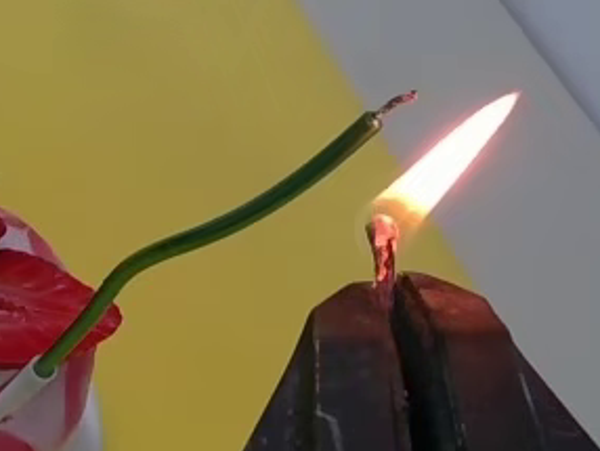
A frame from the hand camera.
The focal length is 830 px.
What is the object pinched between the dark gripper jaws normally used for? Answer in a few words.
starting a flame
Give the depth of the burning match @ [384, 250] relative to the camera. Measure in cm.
11.2 cm
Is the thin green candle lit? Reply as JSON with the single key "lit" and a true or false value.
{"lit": false}
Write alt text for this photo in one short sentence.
A dark gripper holds a burning match near an unlit green candle, with a yellow surface behind.
